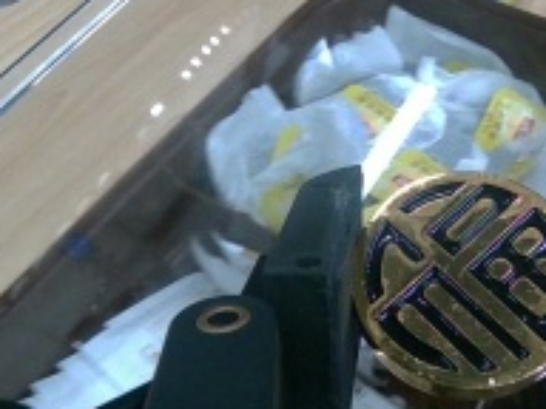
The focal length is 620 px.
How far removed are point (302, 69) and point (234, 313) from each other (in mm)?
179

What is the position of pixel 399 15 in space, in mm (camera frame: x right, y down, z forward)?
(52, -79, 251)

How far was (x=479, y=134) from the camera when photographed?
0.782 feet

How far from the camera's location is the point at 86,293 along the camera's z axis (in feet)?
0.69

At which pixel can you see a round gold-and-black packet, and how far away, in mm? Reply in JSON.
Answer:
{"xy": [467, 282], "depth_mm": 88}

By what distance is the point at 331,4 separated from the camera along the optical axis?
24.6cm

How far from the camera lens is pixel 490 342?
0.276 ft

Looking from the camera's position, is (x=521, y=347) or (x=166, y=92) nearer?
(x=521, y=347)

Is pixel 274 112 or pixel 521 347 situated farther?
pixel 274 112

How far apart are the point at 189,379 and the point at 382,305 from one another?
0.04 meters

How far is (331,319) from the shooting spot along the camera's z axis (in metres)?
0.08

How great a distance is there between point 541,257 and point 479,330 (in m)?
0.01

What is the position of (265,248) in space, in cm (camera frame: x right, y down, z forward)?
(-0.1, 1.4, 19.5)

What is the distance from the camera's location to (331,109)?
0.21m

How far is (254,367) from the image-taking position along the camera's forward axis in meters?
0.07

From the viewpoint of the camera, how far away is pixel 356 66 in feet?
0.81
